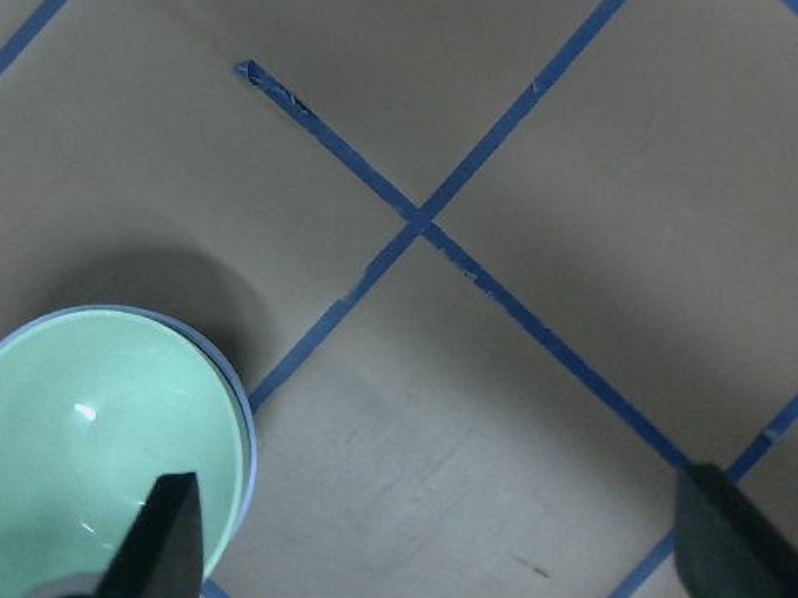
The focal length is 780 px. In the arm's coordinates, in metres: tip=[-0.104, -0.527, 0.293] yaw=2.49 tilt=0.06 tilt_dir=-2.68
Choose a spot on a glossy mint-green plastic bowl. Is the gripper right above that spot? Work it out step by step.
Glossy mint-green plastic bowl: pixel (96, 401)
Where the gripper would land: (380, 280)
Error right in the picture ≈ -0.160 m
Error up in the picture ≈ -0.062 m
Picture right, in the arm's axes = (cos(yaw), sin(yaw)) = (cos(2.49), sin(2.49)) = (-0.795, 0.606)
Picture up, in the arm's axes = (-sin(yaw), cos(yaw)) = (-0.606, -0.795)
Move = error right × picture right + error up × picture up = -0.160 × (-0.795, 0.606) + (-0.062) × (-0.606, -0.795) = (0.165, -0.048) m
Target = tip + move = (-0.104, -0.527) + (0.165, -0.048) = (0.061, -0.575) m
Length of the move = √(0.165² + (-0.048)²) = 0.172 m
Lined up (within 0.02 m)? 0.172 ≥ 0.02, so no
